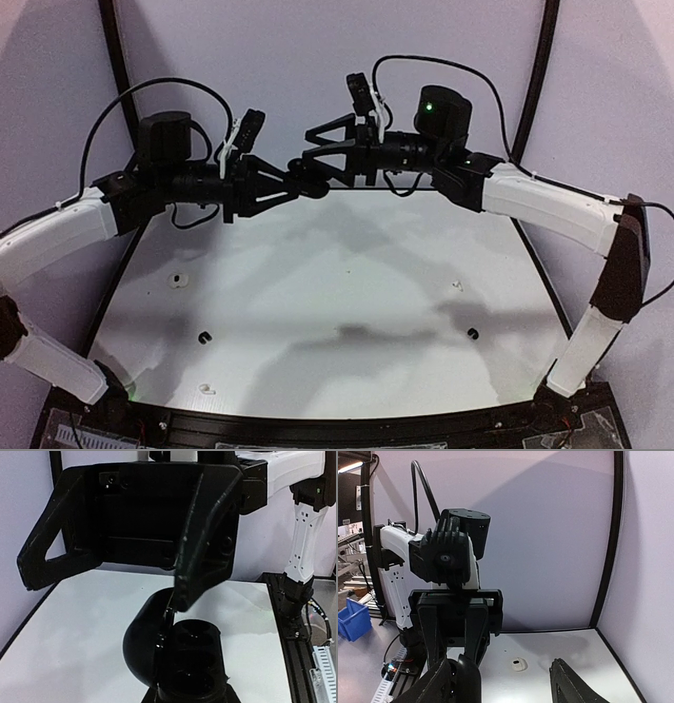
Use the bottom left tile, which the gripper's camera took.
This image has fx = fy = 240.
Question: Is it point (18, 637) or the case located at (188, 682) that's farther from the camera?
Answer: Point (18, 637).

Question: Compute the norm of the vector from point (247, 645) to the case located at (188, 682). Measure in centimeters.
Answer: 51.4 cm.

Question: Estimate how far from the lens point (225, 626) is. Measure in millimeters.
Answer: 595 mm.

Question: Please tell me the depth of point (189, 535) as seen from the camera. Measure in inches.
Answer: 3.5 in.

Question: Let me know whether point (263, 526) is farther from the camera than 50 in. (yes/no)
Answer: No.

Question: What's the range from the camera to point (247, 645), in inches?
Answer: 21.1 in.

